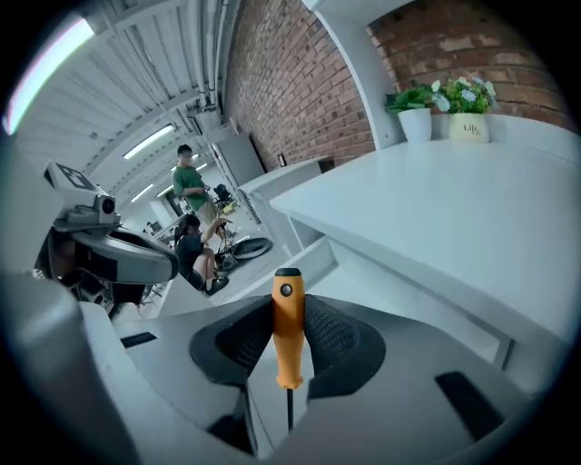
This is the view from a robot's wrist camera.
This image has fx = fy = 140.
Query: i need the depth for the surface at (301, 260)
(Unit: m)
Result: The surface at (301, 260) sits about 0.274 m away.
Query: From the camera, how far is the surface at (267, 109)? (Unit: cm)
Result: About 114.3 cm.
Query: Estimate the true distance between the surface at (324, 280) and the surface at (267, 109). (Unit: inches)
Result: roughly 64.1 in
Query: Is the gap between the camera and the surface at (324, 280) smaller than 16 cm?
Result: no
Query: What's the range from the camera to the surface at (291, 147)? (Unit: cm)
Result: Close to 122.9 cm.
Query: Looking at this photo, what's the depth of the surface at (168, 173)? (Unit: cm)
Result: Roughly 370.6 cm from the viewpoint.
